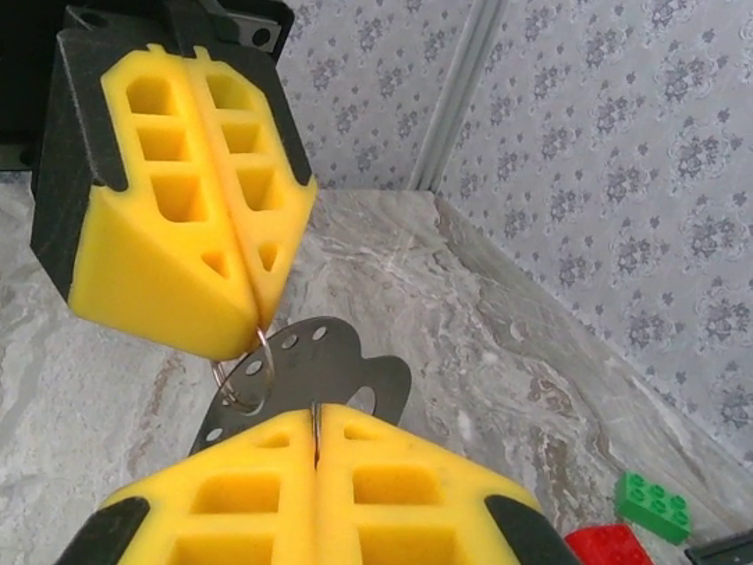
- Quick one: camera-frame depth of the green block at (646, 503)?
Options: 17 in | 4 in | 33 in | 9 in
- 17 in
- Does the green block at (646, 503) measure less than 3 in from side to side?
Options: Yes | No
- Yes
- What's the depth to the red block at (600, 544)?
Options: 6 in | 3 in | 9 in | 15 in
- 15 in
